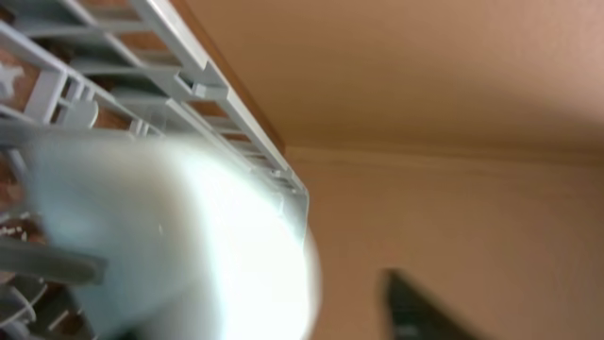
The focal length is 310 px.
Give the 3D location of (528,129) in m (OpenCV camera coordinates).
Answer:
(0.351, -0.060, 0.465)

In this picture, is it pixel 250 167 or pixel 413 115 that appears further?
pixel 413 115

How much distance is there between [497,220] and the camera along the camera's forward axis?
555 mm

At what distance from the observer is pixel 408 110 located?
1.490 feet

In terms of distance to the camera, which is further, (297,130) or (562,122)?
(297,130)

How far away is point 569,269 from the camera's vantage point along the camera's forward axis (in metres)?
0.515

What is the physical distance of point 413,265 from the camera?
56.5cm

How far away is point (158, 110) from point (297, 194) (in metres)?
0.266

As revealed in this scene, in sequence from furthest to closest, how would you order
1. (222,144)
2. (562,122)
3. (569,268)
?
(569,268) → (562,122) → (222,144)

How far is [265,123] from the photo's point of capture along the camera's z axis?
532mm

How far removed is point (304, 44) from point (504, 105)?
0.281m

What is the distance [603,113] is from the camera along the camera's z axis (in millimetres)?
393

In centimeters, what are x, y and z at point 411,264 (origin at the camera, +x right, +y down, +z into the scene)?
(20.9, 17.8, 56.6)

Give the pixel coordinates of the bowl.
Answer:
[189, 235]

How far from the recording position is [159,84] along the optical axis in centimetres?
18.6

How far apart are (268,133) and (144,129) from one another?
0.321m

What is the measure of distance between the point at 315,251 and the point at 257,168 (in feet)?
1.066

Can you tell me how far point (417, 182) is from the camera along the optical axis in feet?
1.962
